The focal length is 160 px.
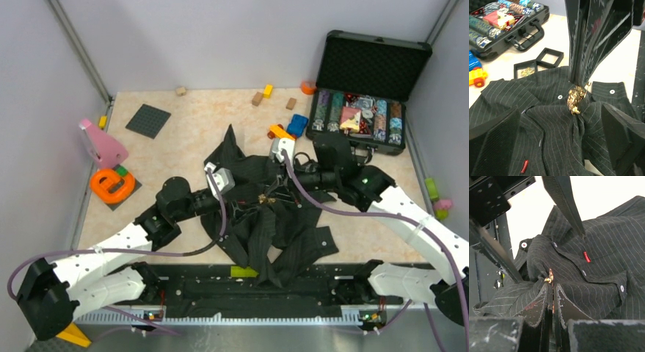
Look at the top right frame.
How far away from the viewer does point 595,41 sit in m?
0.126

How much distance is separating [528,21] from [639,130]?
56.7cm

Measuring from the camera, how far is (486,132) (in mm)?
83

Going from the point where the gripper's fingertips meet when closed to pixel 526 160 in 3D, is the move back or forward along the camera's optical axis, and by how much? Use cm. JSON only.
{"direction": "forward", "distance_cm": 14.6}

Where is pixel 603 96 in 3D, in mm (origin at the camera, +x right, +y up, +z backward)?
(124, -22, -417)

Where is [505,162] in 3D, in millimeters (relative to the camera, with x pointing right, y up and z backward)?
(-32, -47, -101)

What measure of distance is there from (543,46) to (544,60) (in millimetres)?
74

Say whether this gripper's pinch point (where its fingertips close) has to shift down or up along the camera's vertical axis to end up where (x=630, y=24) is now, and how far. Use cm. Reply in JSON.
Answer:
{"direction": "up", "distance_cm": 8.0}

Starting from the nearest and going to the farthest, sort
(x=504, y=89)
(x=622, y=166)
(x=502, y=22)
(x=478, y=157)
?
(x=478, y=157) → (x=622, y=166) → (x=504, y=89) → (x=502, y=22)

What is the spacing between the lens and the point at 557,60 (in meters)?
0.496

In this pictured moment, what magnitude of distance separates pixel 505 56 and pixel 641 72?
439 millimetres

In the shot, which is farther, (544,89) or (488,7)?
(488,7)

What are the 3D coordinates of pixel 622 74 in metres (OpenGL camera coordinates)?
(0.197, 0.040, -0.467)

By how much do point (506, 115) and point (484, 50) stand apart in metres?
0.433

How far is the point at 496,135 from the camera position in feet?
0.284

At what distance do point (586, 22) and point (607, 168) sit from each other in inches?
9.42

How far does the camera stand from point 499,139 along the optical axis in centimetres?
9.1

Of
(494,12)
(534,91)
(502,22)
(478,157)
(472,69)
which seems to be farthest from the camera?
(494,12)

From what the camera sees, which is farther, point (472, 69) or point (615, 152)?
point (472, 69)

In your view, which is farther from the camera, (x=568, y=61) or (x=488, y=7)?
(x=488, y=7)

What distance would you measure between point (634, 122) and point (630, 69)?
1.392ft

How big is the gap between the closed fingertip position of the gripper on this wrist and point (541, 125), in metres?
0.144

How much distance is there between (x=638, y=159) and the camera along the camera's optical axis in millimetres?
73

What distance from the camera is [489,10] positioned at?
59.9cm

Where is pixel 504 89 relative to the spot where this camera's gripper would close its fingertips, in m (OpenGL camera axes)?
(-0.124, 0.016, -0.213)

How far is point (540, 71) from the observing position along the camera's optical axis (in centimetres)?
44.7

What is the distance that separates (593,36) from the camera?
12.1 centimetres
